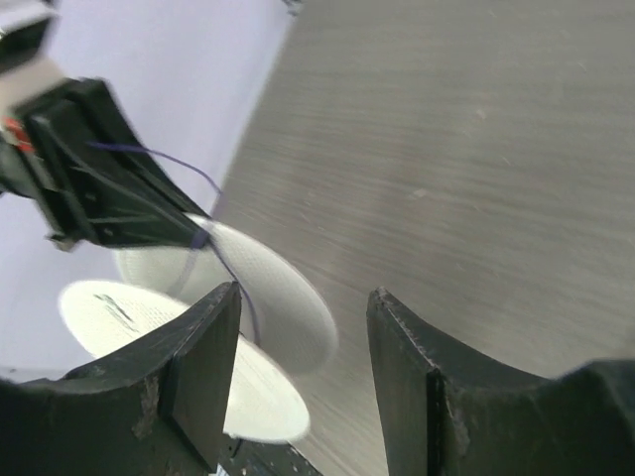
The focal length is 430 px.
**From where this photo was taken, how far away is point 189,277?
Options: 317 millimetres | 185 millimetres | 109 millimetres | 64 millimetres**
317 millimetres

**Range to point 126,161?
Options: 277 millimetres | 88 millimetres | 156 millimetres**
277 millimetres

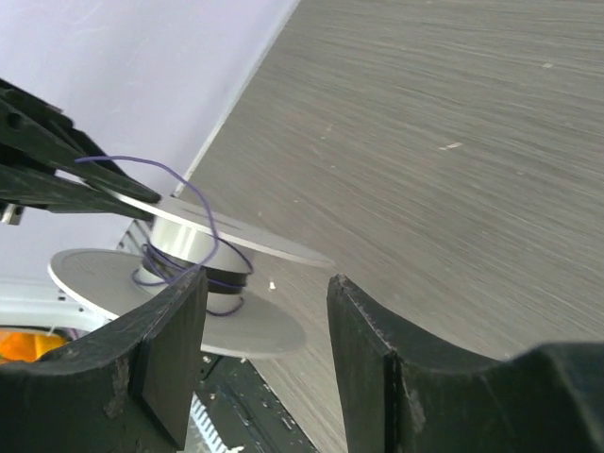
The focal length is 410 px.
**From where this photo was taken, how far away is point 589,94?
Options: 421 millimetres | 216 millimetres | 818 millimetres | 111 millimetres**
421 millimetres

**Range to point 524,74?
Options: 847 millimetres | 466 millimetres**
466 millimetres

